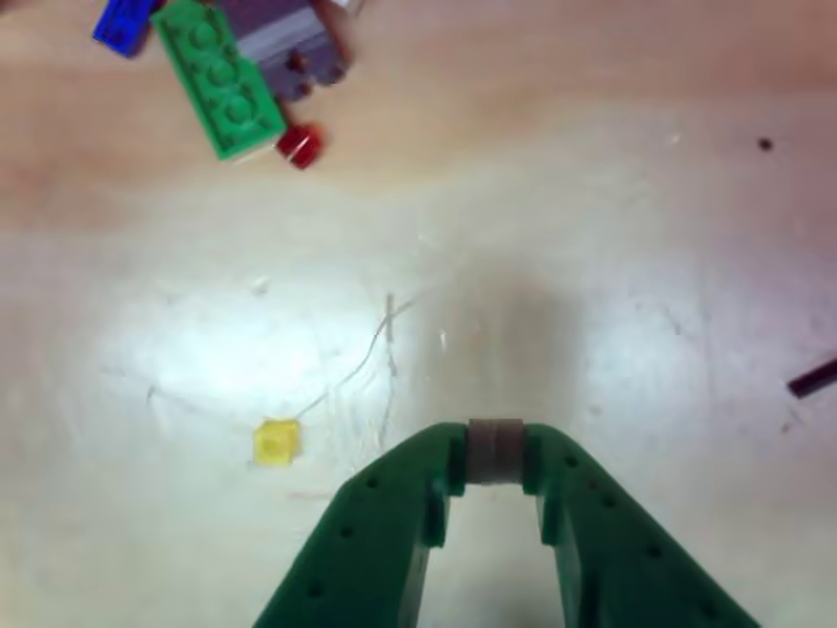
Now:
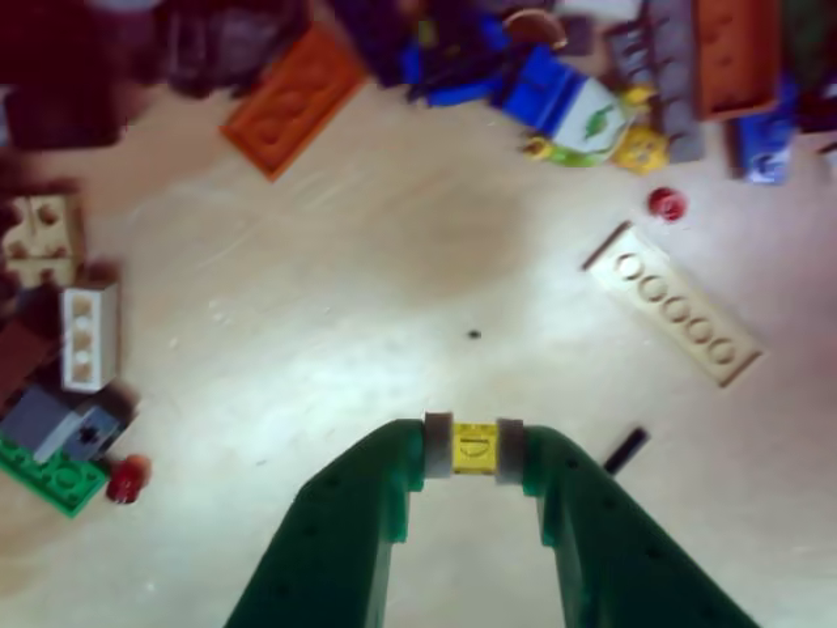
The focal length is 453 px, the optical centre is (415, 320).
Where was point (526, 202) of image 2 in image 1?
out of view
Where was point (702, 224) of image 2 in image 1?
out of view
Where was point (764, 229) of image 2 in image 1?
out of view
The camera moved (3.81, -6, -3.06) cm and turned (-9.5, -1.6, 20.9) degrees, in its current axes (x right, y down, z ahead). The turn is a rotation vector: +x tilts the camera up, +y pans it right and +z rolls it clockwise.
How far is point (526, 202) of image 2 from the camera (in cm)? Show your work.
Match in image 1: out of view, so can't triangulate
Estimated depth ≈ 8.9 cm
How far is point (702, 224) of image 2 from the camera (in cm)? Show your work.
Match in image 1: out of view, so can't triangulate
Estimated depth ≈ 9.0 cm
